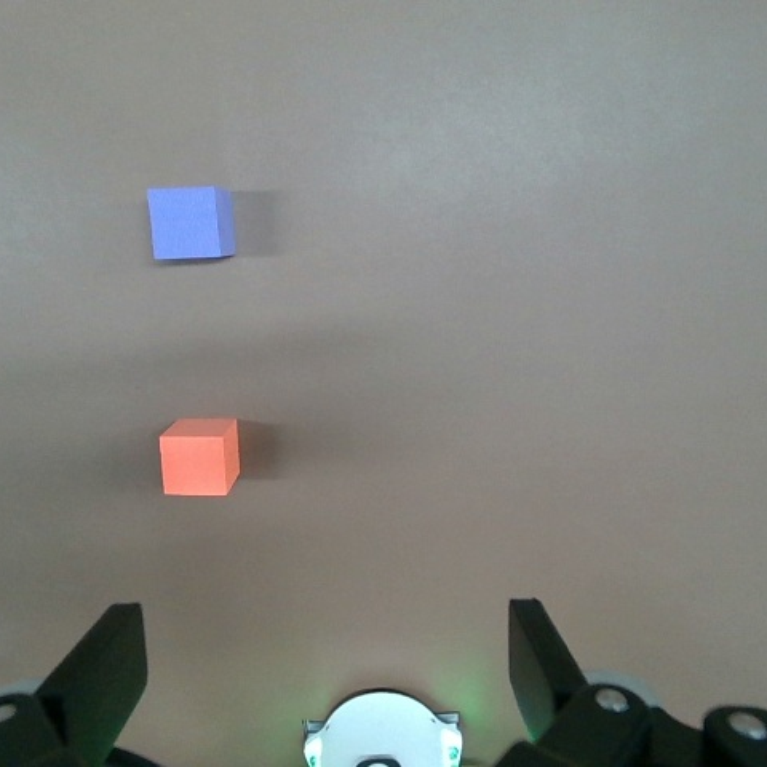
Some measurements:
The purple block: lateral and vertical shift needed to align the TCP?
14.1 cm left, 15.6 cm up
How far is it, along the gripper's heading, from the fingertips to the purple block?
39.5 cm
